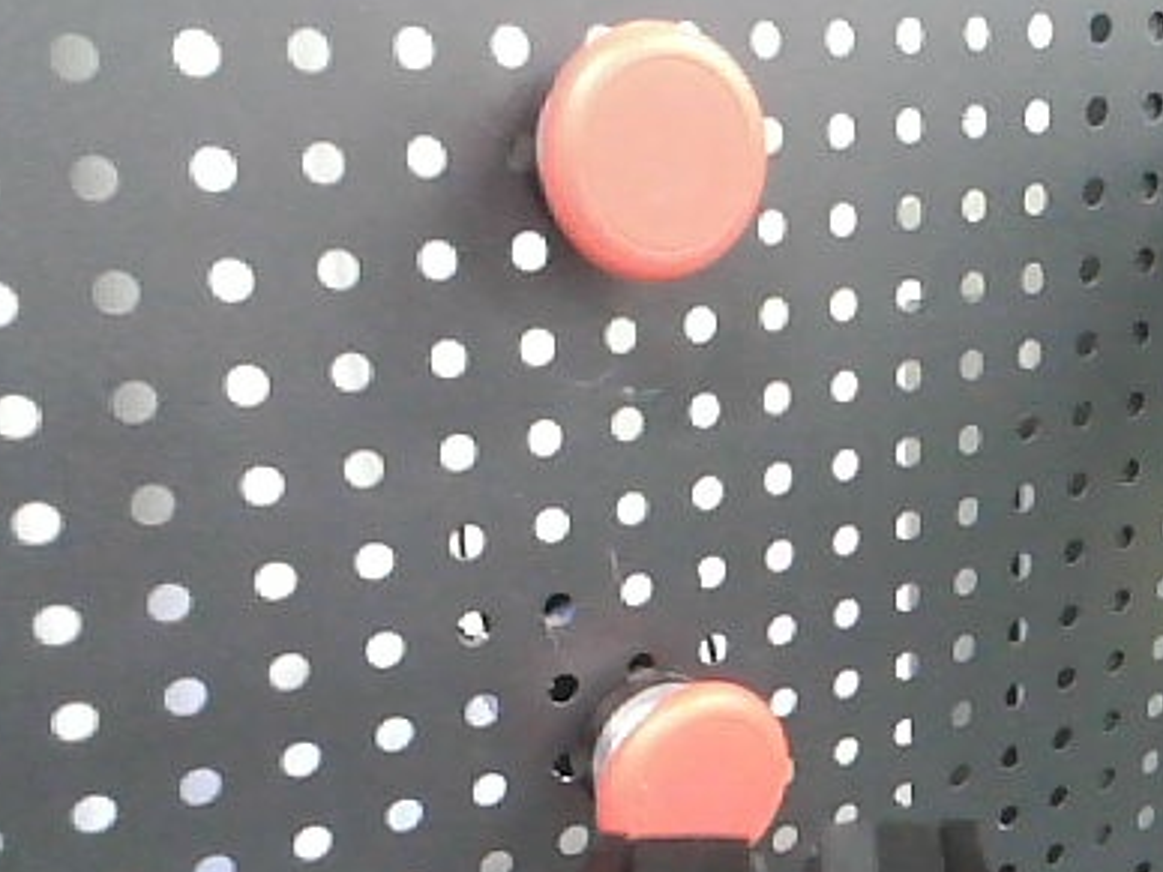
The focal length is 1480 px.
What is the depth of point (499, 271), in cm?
24.3
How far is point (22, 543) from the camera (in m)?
0.216
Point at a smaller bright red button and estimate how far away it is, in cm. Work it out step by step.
Location: (651, 145)
Endpoints: (651, 22), (651, 280)
Apparent size = 280 - 22 = 258 px
Actual size ~ 3.9 cm
Depth = focal length * actual size / apparent size = 1480 * 3.9 / 258 = 22.4 cm
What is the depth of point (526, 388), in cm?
25.1
